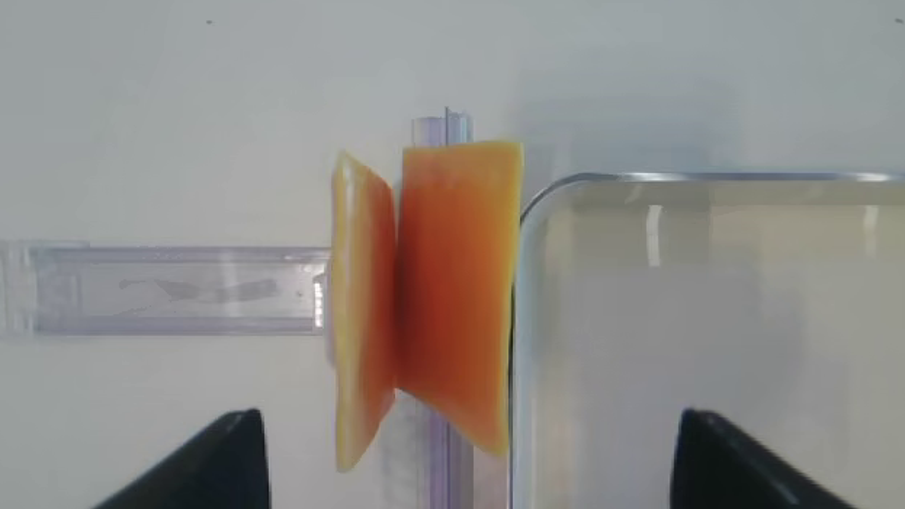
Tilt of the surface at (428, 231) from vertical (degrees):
28
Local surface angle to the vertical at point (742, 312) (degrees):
90
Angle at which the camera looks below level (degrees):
86
